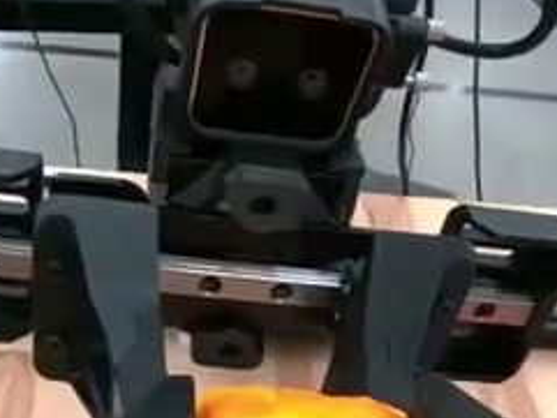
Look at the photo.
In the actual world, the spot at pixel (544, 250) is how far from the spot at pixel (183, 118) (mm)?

Close to 109 mm.

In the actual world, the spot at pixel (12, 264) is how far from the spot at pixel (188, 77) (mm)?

Close to 68 mm.

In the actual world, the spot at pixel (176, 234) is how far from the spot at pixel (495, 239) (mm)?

Close to 86 mm.

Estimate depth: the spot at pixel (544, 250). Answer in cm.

Roughly 22.0 cm.

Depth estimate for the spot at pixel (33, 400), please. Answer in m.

Maybe 0.411 m.

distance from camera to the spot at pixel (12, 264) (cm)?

The camera is 19.6 cm from the spot at pixel (12, 264).

